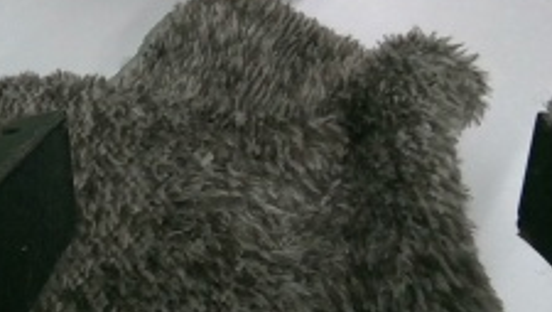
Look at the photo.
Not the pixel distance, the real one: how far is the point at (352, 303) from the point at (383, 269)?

Just about 1.0 centimetres.

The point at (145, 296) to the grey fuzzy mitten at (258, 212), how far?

3.5 centimetres

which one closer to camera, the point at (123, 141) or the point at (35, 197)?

That would be the point at (35, 197).

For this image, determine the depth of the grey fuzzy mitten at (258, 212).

Approximately 13.2 centimetres.

